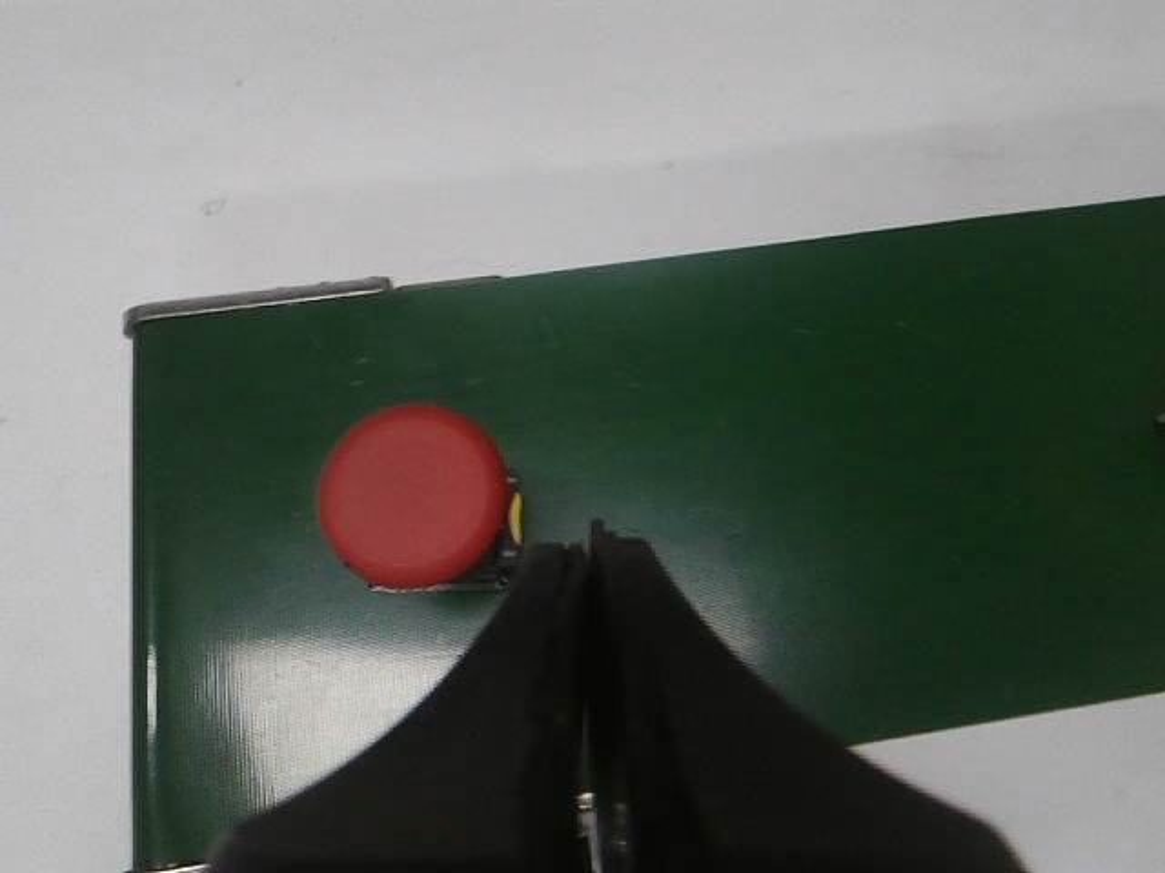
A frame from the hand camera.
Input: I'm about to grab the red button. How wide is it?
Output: 3.8 cm.
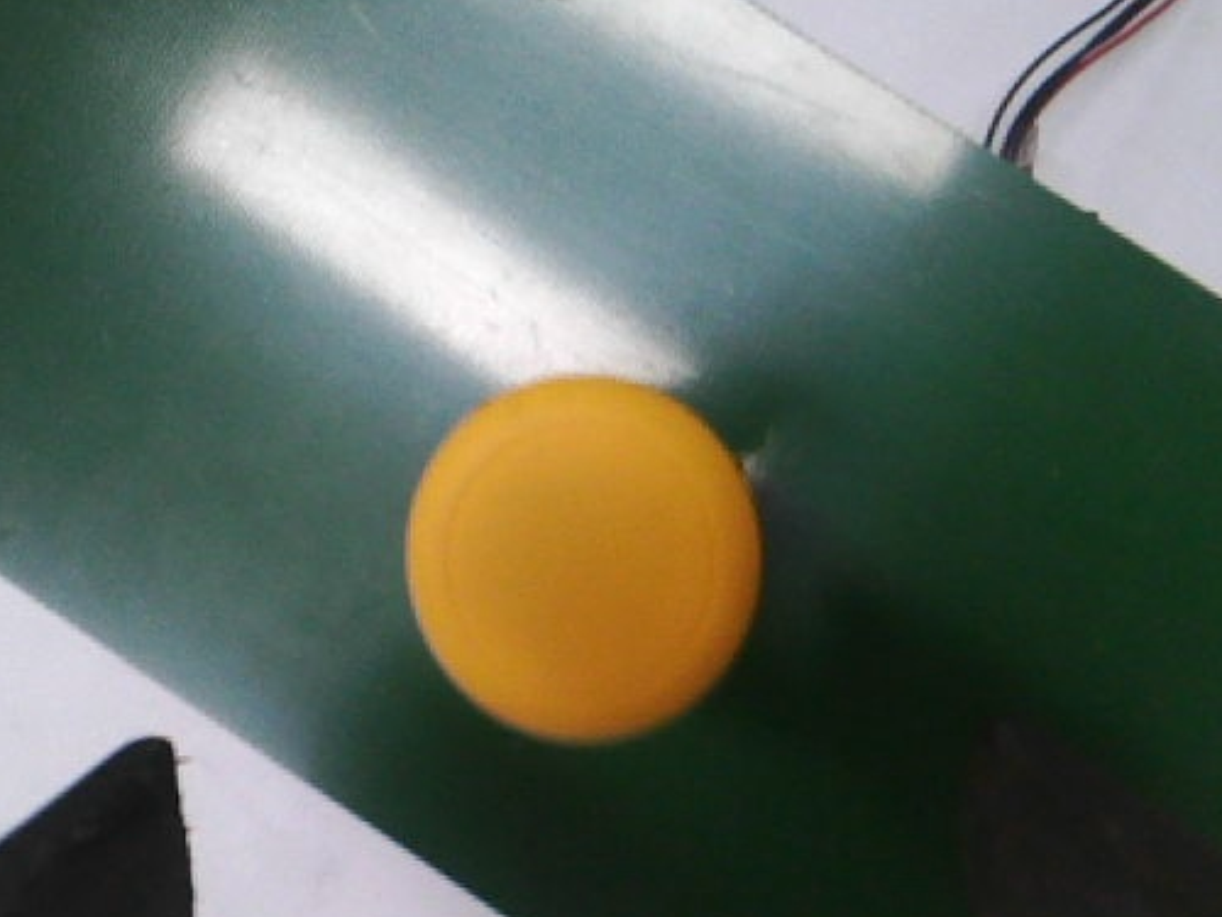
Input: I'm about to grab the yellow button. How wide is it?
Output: 3.7 cm.
